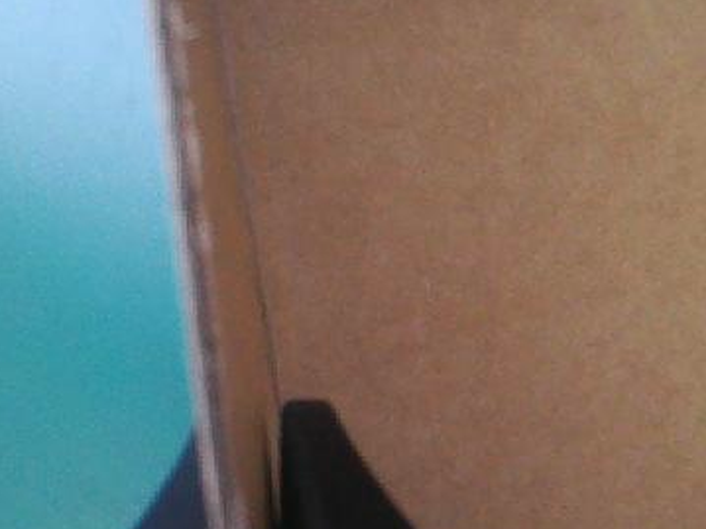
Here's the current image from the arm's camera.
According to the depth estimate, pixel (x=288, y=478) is 0.100 m from the camera.
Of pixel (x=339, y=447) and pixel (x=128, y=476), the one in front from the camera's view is pixel (x=339, y=447).
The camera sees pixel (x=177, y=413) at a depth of 0.349 m.
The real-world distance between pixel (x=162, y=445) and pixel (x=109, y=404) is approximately 0.028 m.
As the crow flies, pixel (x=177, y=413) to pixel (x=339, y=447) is 0.255 m.
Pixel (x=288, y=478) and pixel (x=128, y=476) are 0.275 m apart.
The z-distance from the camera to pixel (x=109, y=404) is 0.362 m.
